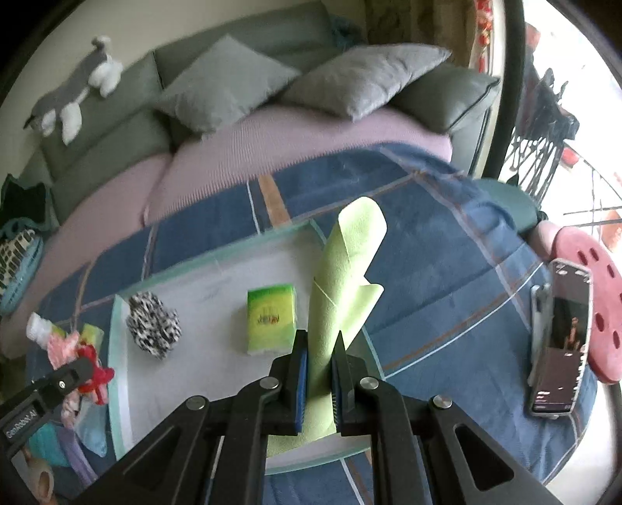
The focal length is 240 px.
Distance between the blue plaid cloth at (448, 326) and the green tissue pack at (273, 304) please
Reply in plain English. It comes to 169 mm.
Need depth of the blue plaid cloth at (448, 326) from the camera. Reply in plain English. 201 mm.
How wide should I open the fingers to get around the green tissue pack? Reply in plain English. Close to 45 mm.
